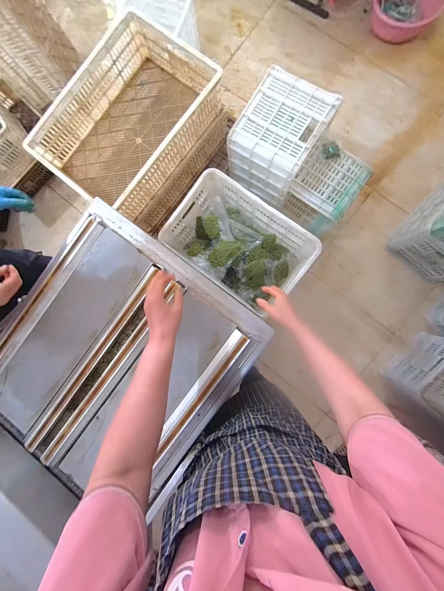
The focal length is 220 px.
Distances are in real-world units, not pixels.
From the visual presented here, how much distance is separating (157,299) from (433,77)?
207.5cm

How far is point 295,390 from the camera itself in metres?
1.244

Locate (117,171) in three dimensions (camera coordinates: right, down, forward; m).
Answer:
(-0.451, -0.538, 0.921)

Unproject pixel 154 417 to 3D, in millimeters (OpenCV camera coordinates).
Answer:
(-114, 202, 373)

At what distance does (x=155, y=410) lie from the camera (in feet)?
1.241

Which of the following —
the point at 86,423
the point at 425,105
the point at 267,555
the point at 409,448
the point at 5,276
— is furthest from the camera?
the point at 425,105

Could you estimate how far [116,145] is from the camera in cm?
92.1

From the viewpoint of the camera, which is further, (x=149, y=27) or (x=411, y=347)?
(x=411, y=347)

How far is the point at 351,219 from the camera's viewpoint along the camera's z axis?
50.38 inches

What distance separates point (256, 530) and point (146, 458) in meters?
0.206

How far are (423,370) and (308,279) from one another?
0.669 m

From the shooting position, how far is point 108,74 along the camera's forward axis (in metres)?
0.825

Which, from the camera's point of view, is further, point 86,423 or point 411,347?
point 411,347

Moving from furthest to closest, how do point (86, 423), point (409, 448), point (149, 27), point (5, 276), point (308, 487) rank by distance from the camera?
point (149, 27), point (86, 423), point (5, 276), point (409, 448), point (308, 487)

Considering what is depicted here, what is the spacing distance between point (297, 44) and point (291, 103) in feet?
2.914

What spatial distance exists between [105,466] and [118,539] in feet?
0.333

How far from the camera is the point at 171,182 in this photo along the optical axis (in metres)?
0.926

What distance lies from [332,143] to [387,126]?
648 millimetres

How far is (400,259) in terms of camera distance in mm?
1247

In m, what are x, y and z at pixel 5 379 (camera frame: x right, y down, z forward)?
(-0.610, 0.233, 0.615)

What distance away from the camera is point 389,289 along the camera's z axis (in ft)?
4.214

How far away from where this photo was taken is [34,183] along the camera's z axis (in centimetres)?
136.6

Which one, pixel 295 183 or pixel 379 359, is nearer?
pixel 295 183
